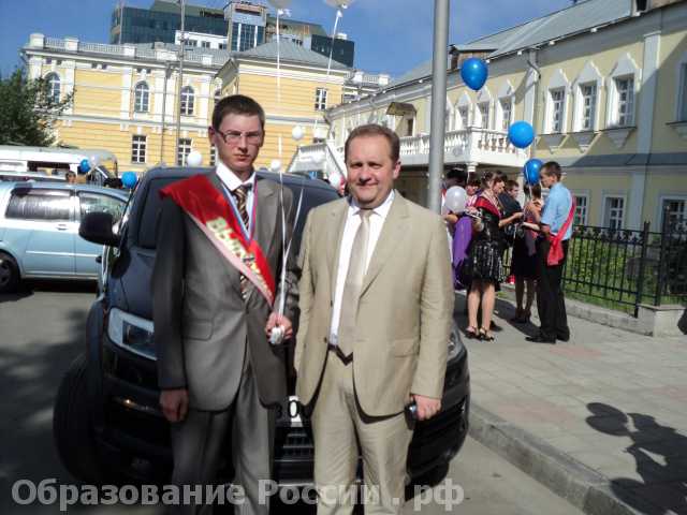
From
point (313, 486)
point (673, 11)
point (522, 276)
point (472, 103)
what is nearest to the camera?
point (313, 486)

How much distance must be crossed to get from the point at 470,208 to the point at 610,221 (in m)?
17.5

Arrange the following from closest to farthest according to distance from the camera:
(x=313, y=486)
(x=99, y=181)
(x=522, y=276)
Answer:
1. (x=313, y=486)
2. (x=522, y=276)
3. (x=99, y=181)

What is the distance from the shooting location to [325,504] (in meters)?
2.86

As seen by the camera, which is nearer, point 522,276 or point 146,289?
point 146,289

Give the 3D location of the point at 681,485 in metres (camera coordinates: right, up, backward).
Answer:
(1.97, -1.33, -3.92)

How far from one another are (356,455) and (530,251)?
6217 mm

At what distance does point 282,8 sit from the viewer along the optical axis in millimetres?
3469

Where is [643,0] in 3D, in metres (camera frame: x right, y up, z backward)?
(10.17, 8.71, -22.78)

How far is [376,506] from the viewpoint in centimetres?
282

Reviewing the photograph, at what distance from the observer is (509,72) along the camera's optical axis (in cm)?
2848

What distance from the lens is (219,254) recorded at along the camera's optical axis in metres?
2.63

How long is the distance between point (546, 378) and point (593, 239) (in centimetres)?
436

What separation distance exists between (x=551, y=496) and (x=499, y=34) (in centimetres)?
3461

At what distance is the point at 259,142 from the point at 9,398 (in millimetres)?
3923

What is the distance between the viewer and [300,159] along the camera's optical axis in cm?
3612

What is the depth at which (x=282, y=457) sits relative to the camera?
3236 mm

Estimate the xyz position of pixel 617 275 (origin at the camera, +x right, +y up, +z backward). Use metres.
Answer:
(3.90, -0.25, -9.56)

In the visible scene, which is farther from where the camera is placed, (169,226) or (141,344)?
(141,344)

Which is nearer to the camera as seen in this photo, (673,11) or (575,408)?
(575,408)

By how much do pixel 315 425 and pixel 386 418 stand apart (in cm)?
33

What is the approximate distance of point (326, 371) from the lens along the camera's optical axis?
9.34 ft

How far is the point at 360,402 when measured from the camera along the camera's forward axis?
8.96ft
